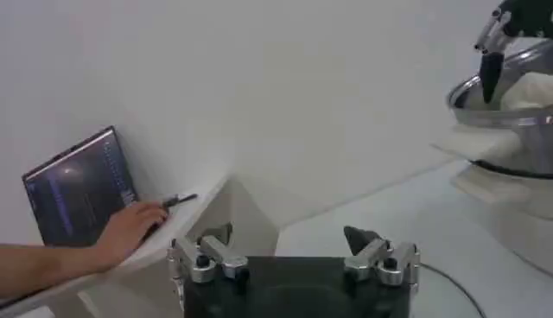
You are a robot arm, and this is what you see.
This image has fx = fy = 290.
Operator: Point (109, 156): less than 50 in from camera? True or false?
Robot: True
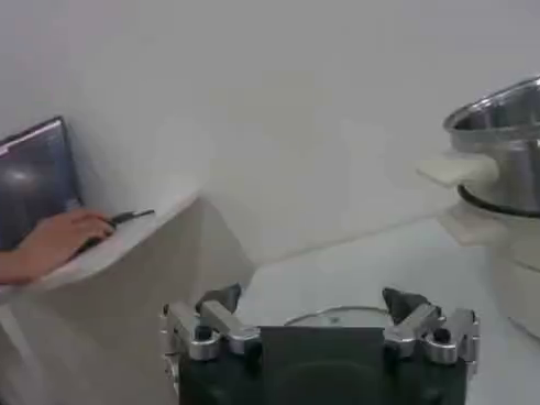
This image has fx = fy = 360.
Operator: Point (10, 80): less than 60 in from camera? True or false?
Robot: True
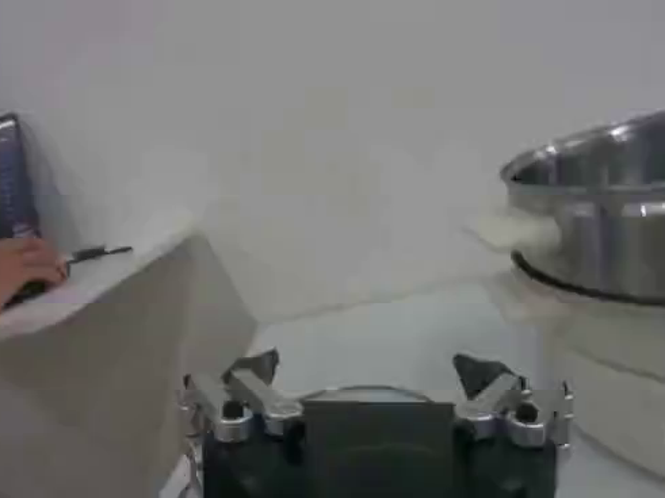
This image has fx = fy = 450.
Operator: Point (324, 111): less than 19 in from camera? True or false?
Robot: False
